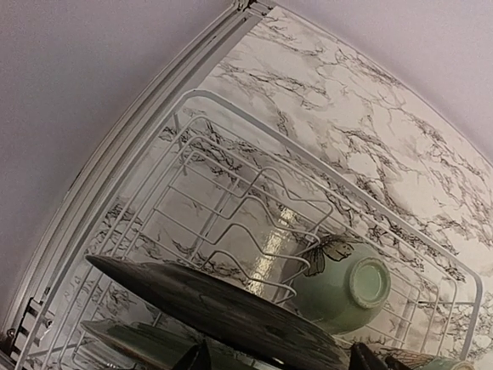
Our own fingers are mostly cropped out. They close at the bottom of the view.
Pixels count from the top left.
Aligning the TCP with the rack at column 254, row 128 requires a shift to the left.
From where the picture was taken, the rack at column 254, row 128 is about 37.3 cm away.
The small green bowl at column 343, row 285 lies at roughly 27.0 cm from the camera.
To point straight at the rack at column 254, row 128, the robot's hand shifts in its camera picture up.
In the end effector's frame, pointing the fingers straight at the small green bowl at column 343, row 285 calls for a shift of 6.4 cm to the right and 9.3 cm down.
